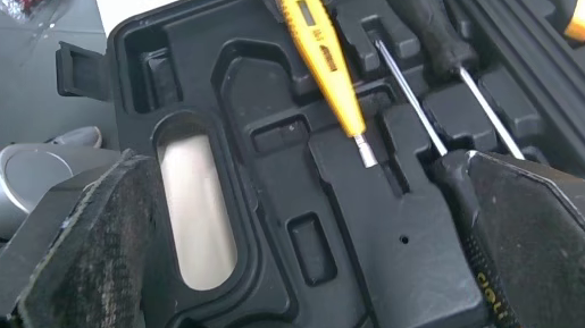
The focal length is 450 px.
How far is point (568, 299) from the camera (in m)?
0.067
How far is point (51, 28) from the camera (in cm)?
128.7
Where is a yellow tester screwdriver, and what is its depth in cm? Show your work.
Location: (299, 1)
Edge pixels: (307, 64), (341, 48)
Span in pixels = sqrt((341 - 307)^2 + (64 - 48)^2) = 38 px
Actual span ≈ 1.8 cm
Depth = focal length * actual span / span in pixels = 450 * 1.8 / 38 = 21.3 cm
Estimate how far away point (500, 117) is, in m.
0.200
